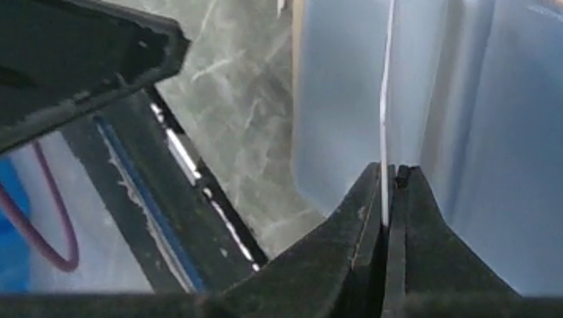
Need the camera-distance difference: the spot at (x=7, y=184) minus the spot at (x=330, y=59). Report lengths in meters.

0.426 m

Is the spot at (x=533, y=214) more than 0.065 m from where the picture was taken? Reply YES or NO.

YES

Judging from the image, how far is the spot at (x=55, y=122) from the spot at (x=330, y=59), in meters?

0.075 m

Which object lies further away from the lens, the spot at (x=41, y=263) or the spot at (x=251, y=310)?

the spot at (x=41, y=263)

